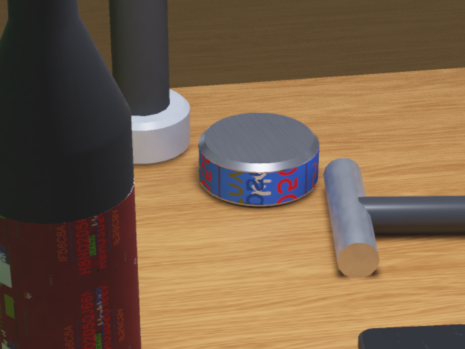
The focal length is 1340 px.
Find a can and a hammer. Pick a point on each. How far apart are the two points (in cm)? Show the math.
Can: at (259, 160), depth ≈ 91.0 cm
Hammer: at (379, 217), depth ≈ 87.8 cm
Difference in the image plane ≈ 8.7 cm
Depth difference = 91.0 - 87.8 = 3.2 cm
Total distance = √(difference in the image plane² + depth difference²) = √(8.7² + 3.2²) = 9.3 cm
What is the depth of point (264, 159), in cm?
91.1
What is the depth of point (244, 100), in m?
1.069
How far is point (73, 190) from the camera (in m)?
0.613
